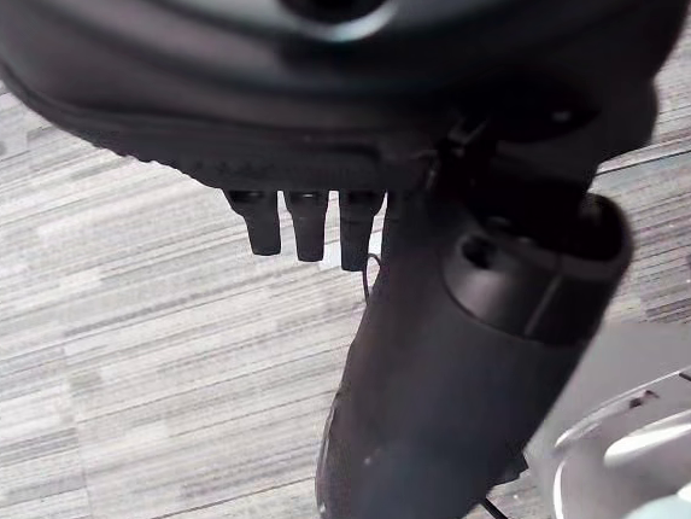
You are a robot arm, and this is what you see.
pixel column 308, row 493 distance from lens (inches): 22
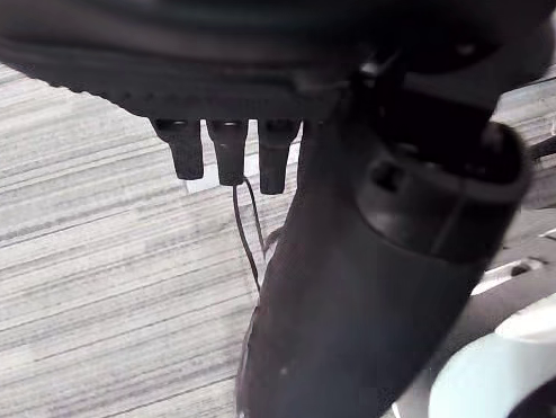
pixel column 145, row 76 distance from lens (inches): 2
